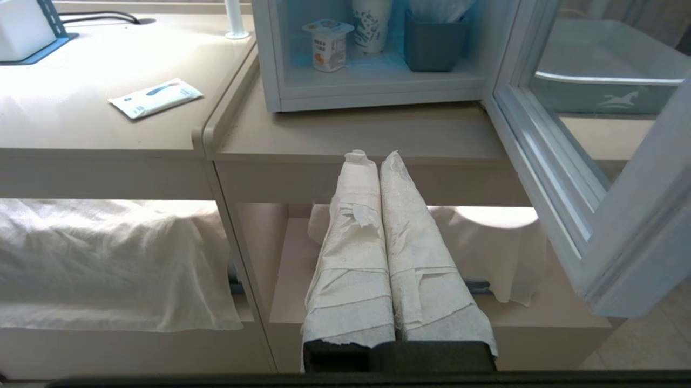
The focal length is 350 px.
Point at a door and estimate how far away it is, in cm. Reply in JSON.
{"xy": [550, 177], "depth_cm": 35.1}
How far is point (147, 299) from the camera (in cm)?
82.4
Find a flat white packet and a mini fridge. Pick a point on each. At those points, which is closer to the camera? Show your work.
Flat white packet: pixel (155, 98), depth ≈ 58.3 cm
Mini fridge: pixel (270, 65), depth ≈ 48.8 cm
Depths: 48.8 < 58.3
Closer to the camera: mini fridge
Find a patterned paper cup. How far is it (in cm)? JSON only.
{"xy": [371, 24], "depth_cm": 57.6}
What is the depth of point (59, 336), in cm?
86.2
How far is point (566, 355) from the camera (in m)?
0.92
